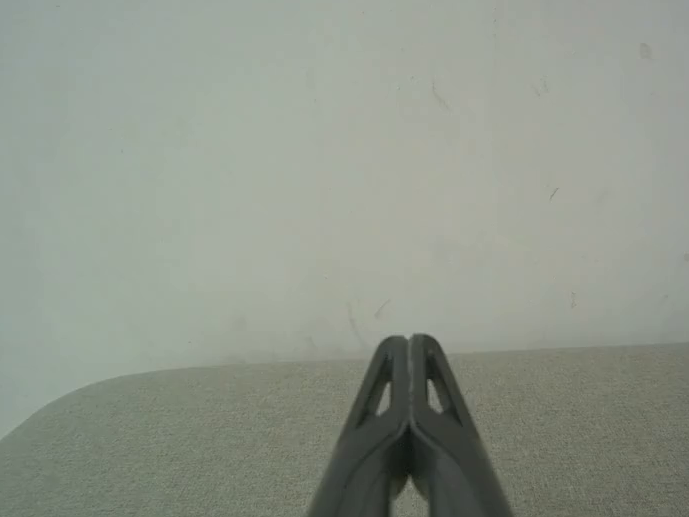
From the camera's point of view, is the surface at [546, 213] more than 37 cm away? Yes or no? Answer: yes
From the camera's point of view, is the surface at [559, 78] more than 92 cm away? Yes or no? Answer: no
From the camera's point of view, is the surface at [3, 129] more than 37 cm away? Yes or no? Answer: yes
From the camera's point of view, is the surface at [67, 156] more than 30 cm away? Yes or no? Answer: yes
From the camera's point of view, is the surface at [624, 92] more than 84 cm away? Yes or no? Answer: no
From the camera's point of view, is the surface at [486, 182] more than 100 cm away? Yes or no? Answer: no
